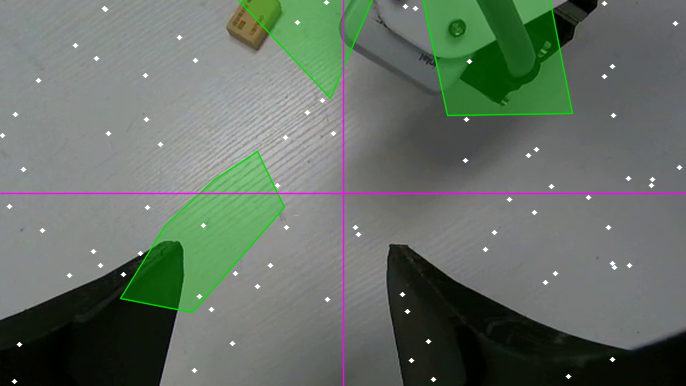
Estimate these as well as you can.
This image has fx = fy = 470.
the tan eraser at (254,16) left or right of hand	left
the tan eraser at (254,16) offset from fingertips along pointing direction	19.9 cm
